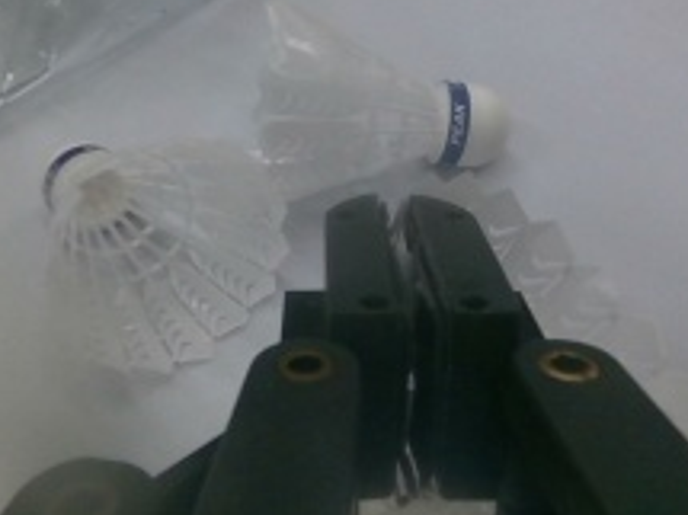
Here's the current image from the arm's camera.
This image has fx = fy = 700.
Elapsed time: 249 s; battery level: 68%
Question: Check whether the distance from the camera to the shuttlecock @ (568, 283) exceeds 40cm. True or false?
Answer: False

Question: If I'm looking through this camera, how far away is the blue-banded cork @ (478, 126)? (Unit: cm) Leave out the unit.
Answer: 20.4

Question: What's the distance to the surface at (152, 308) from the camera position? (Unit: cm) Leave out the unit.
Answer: 19.7

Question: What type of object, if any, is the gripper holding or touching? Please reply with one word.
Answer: Shuttlecock

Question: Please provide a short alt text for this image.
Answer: A black robotic gripper is positioned above white plastic shuttlecocks on a pale surface.

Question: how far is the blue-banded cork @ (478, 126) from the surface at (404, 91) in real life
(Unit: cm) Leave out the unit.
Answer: 2.5

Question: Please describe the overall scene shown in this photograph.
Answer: A dark two-fingered gripper reaches over a pale surface on which translucent white items with flared skirts are lying. Clear plastic material is visible in the upper left corner. The image is somewhat blurry and softly lit.

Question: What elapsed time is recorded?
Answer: 249 seconds

